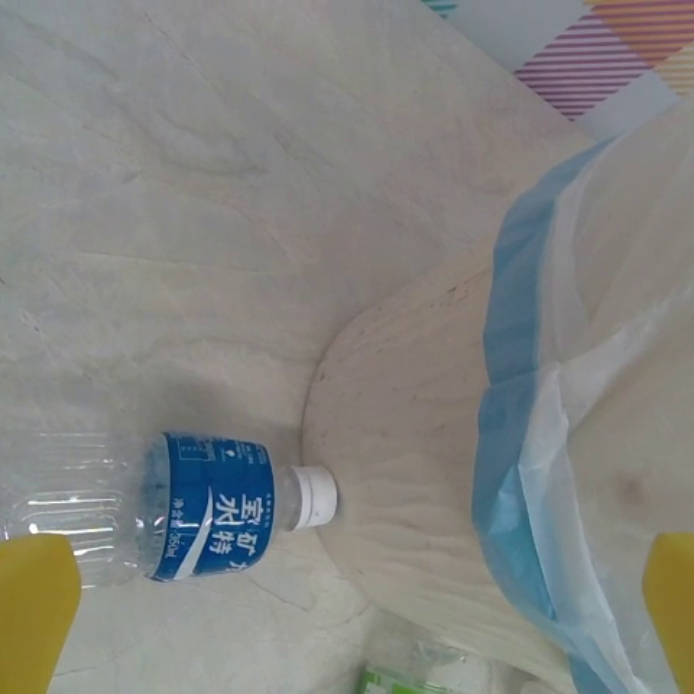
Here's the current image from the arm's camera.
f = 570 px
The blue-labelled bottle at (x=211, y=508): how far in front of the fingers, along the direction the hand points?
4.5 inches
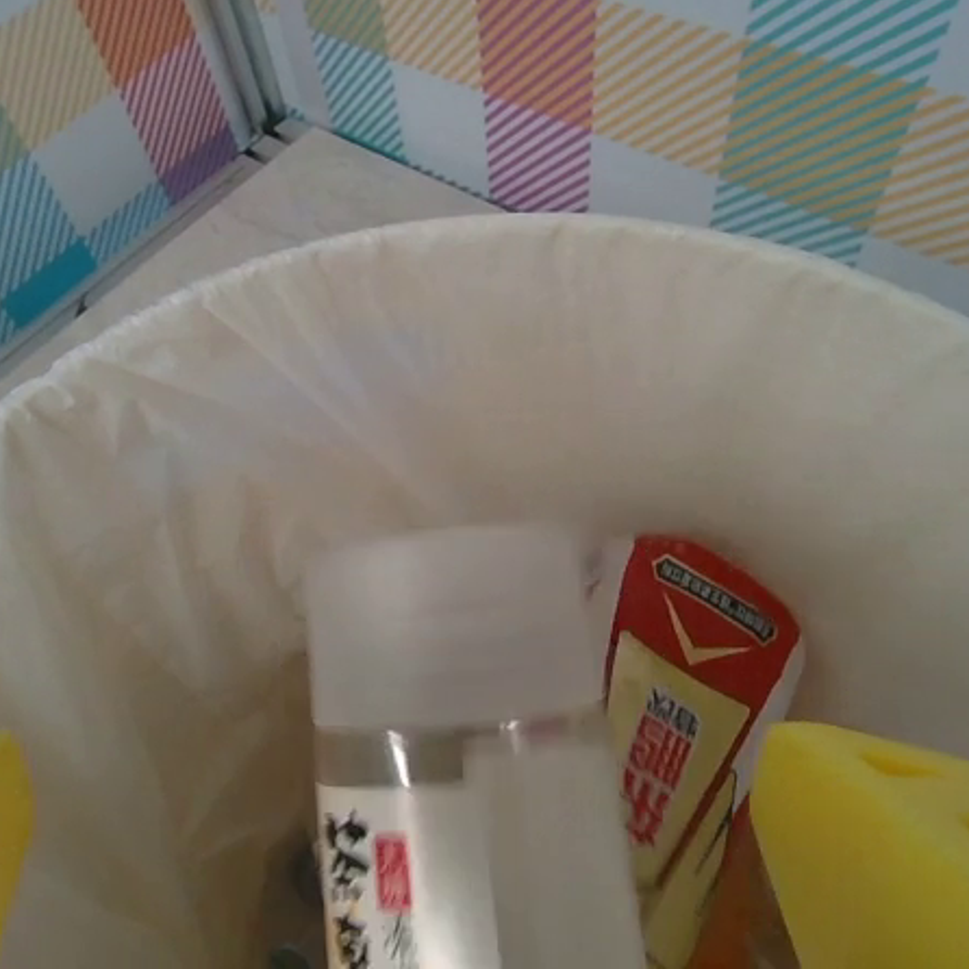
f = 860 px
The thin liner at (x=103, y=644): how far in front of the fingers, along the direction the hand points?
4.5 inches
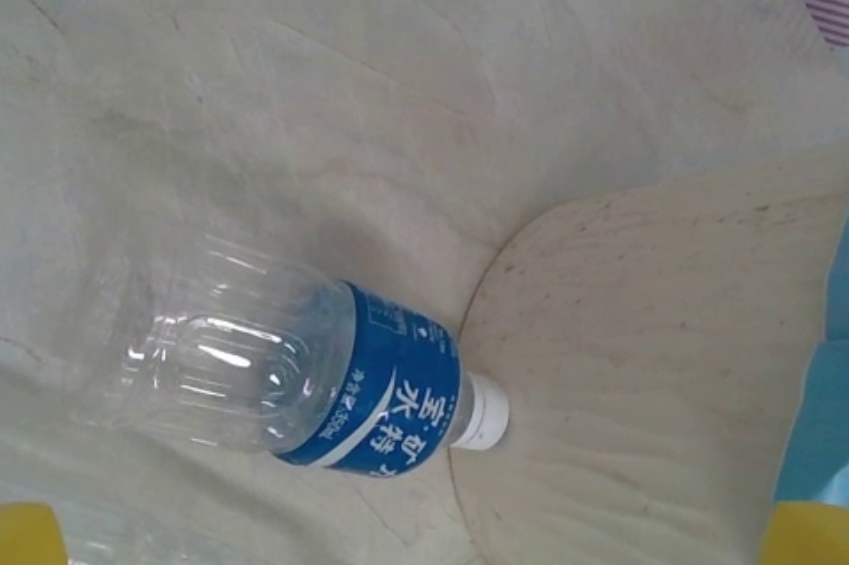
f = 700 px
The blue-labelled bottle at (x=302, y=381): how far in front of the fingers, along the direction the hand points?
4.5 inches
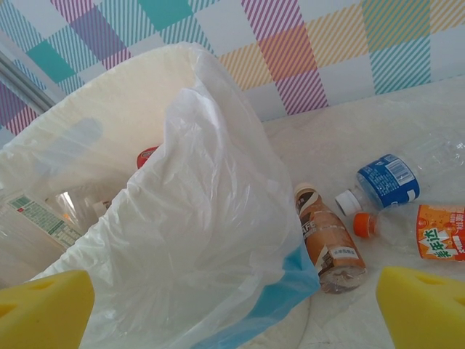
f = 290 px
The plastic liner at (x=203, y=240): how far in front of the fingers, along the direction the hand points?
1.6 inches
